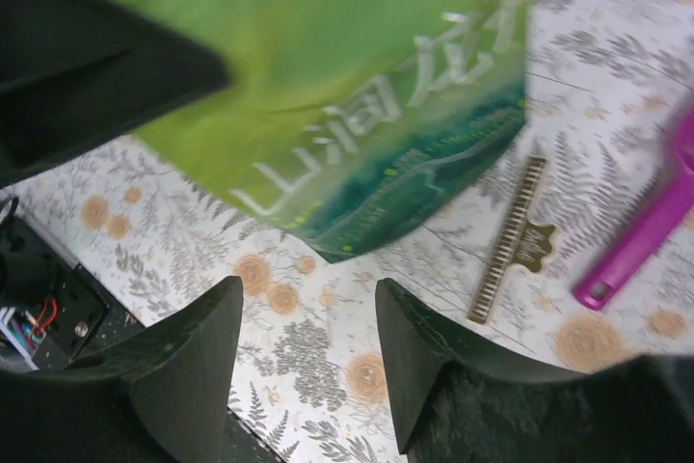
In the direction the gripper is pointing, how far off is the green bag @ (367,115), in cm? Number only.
8.8
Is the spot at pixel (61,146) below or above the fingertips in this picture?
Above
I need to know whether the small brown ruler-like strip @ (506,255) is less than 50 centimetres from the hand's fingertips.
Yes
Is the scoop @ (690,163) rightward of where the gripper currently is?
Yes
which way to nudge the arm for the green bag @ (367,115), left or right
right
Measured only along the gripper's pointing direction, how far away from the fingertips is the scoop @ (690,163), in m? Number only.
0.136
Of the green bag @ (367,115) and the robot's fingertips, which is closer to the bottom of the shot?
The robot's fingertips
